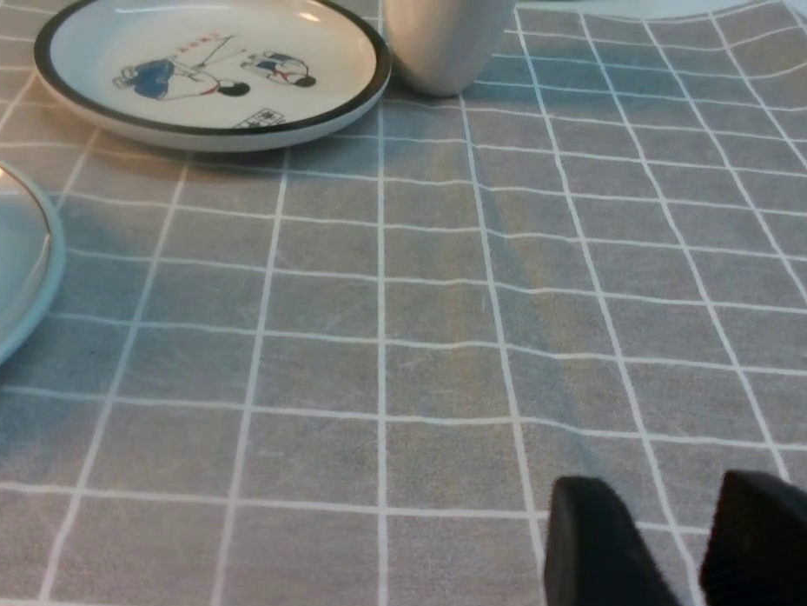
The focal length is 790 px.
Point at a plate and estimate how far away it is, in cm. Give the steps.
Pixel: (194, 75)
Edge pixels: (40, 76), (389, 76)
Apparent size = 389 - 40 = 349 px
True size ≈ 18.0 cm
Distance from the camera = focal length * true size / apparent size = 790 * 18.0 / 349 = 40.7 cm
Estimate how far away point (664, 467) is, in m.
0.279
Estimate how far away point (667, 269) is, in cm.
36.6
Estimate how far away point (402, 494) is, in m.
0.259
